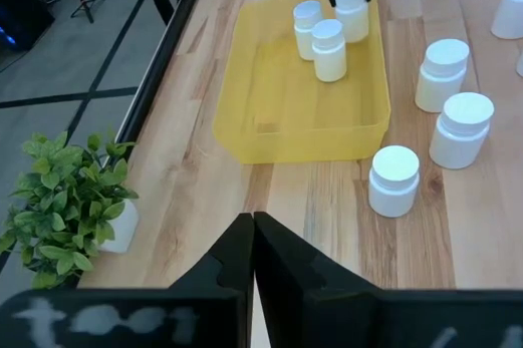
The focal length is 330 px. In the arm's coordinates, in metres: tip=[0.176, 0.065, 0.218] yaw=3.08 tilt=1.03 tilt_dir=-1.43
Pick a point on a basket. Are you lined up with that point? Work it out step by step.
Basket: pixel (294, 107)
Where the gripper would land if lowered straight down: (323, 341)
Error right in the image ≈ 0.012 m (measured in the arm's xy plane; from this camera angle, the point appears left of the landing spot)
Error up in the image ≈ 0.276 m
Image right, in the arm's axes = (cos(yaw), sin(yaw)) = (cos(3.08), sin(3.08)) = (-0.998, 0.062)
Image up, in the arm's axes = (-sin(yaw), cos(yaw)) = (-0.062, -0.998)
Move = error right × image right + error up × image up = 0.012 × (-0.998, 0.062) + 0.276 × (-0.062, -0.998) = (-0.029, -0.275) m
New position = tip + move = (0.176, 0.065) + (-0.029, -0.275) = (0.147, -0.210) m
Length of the move = √((-0.029)² + (-0.275)²) = 0.277 m
Lined up (within 0.02 m)? 0.277 ≥ 0.02, so no
